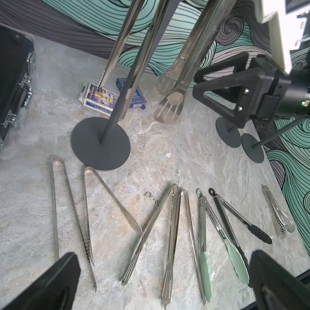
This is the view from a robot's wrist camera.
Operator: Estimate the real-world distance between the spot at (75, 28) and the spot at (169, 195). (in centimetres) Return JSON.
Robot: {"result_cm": 52.4}
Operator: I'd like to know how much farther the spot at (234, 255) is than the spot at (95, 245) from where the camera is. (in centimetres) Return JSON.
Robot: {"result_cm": 11.4}
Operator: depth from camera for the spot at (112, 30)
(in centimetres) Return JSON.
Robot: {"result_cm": 53.8}
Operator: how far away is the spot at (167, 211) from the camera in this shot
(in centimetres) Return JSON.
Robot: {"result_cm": 45.0}
